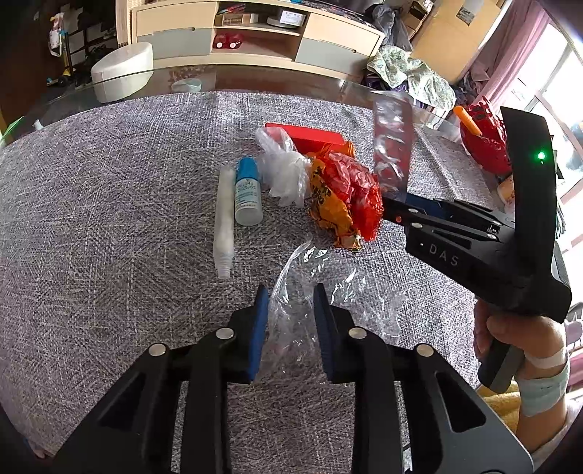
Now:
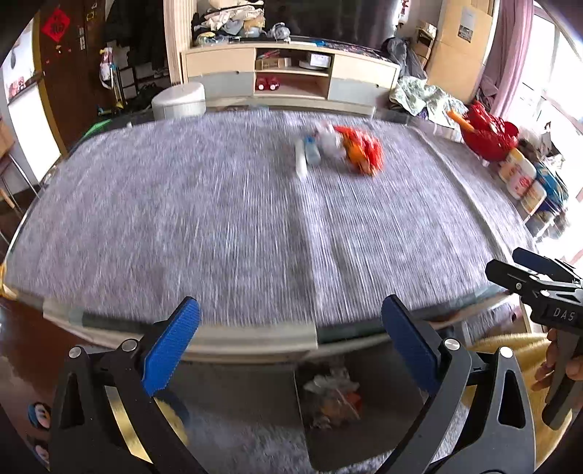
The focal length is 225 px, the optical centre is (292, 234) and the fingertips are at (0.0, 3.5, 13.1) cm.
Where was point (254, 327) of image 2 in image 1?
out of view
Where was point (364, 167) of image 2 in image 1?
[346, 239]
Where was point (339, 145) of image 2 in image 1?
[300, 189]
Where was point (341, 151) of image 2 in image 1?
[304, 200]
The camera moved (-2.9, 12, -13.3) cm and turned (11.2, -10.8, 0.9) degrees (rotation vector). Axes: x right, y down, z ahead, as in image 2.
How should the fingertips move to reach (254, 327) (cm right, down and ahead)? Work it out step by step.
Same point in image 1: out of view, so can't triangulate
Depth ~ 16.2 cm
Right of the camera ~ -2.9 cm
Down from the camera ~ 7.2 cm
Offset = (right, down, depth) - fingertips = (-2.9, 7.2, 16.2) - (0.0, 3.5, 13.1) = (-2.9, 3.7, 3.1) cm
Is that point where the fingertips would close? no
